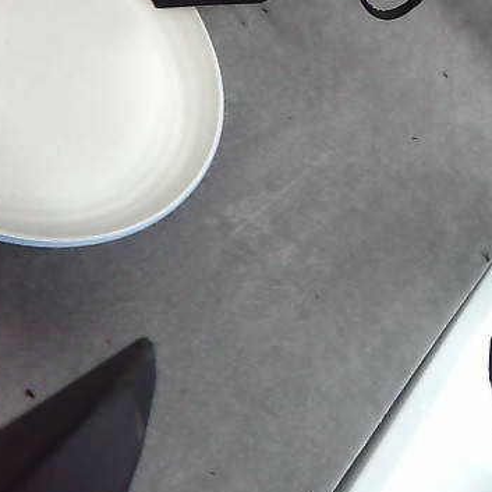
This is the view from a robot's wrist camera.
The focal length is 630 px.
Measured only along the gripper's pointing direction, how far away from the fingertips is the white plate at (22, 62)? 0.223 metres more.
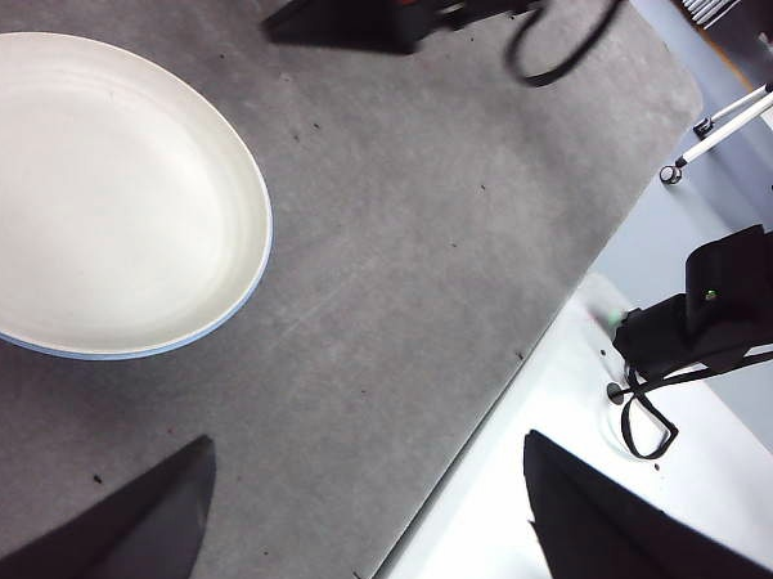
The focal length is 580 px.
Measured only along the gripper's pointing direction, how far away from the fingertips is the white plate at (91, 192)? 0.229 metres more.
